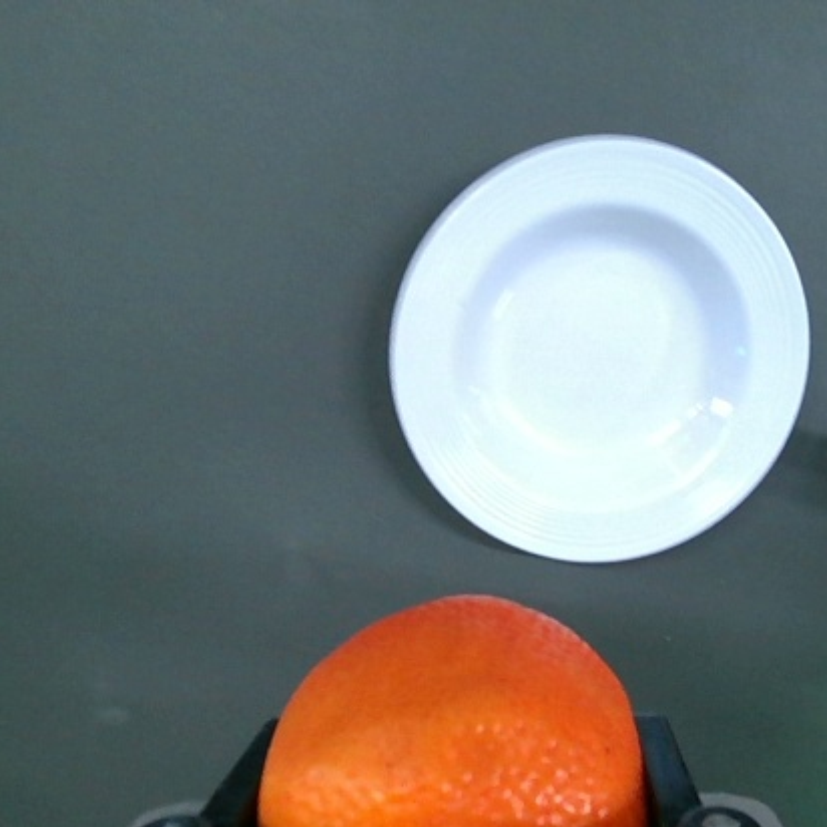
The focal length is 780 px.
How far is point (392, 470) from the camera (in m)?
0.45
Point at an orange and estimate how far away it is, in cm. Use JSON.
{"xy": [452, 807], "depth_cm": 10.7}
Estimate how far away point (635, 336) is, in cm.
43.2
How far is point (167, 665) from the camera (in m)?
0.47
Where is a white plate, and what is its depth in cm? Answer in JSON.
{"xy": [603, 342], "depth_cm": 43.1}
